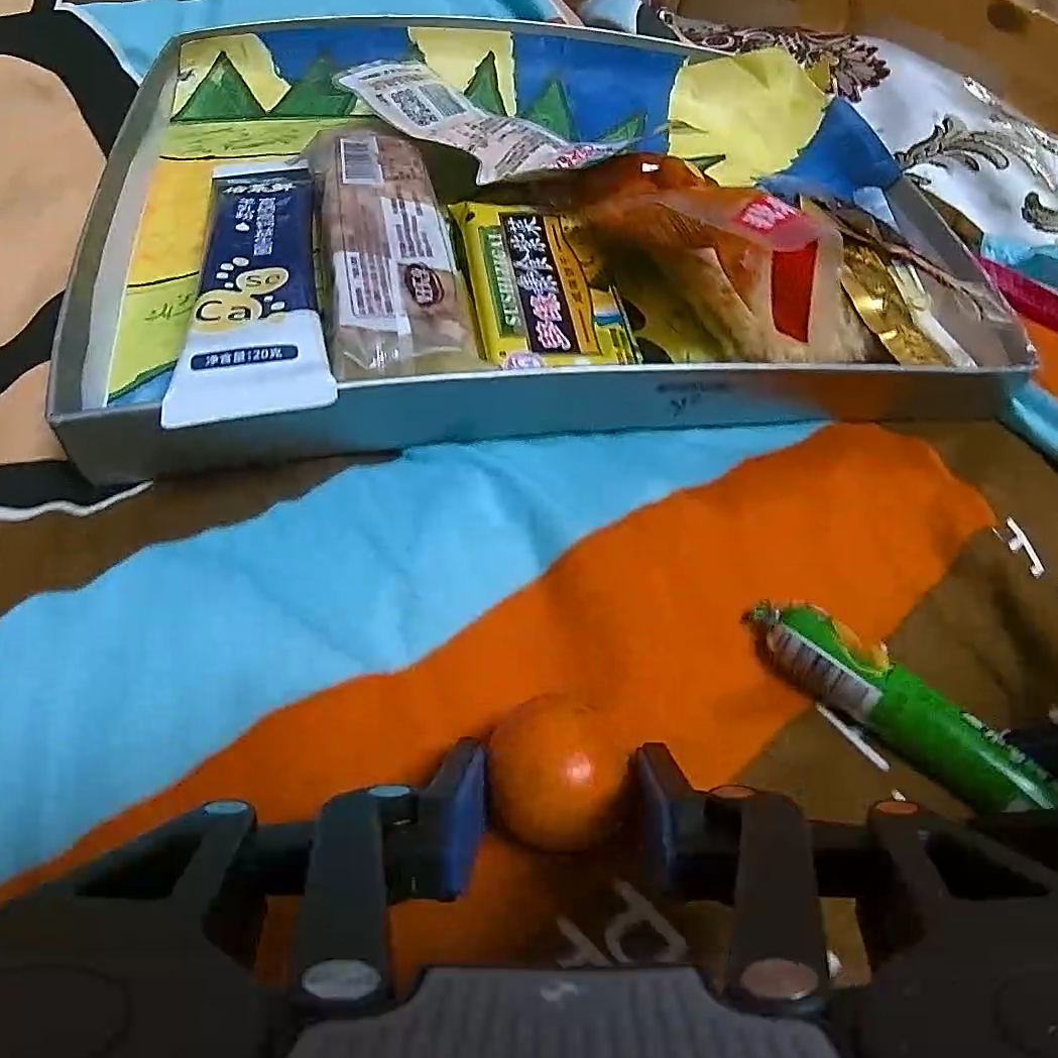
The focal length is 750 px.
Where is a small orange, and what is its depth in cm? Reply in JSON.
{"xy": [559, 780], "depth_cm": 13.5}
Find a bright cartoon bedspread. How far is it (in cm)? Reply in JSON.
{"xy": [4, 666], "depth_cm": 14.1}
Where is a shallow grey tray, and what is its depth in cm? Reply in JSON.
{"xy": [116, 443], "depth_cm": 17.5}
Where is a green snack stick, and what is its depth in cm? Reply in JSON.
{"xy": [817, 653], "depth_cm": 17.7}
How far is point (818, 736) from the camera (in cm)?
17.4
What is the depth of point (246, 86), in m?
0.279
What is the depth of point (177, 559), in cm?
17.6
